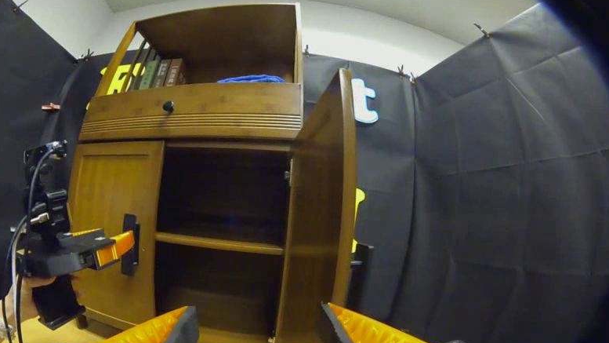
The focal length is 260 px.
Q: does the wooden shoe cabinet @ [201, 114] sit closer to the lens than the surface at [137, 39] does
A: Yes
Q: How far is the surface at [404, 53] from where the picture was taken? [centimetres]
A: 141.8 cm
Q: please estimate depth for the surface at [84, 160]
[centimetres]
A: 43.8 cm
